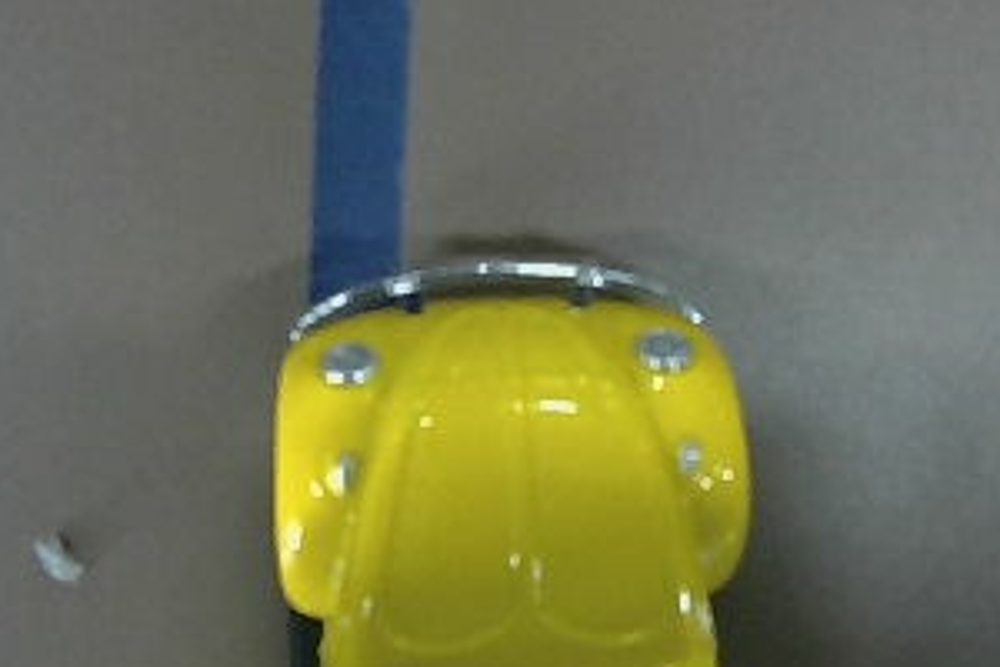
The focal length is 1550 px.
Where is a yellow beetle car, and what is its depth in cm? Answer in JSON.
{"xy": [508, 435], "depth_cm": 14.6}
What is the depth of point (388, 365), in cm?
15.1
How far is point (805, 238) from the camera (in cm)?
17.3
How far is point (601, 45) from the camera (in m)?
0.17
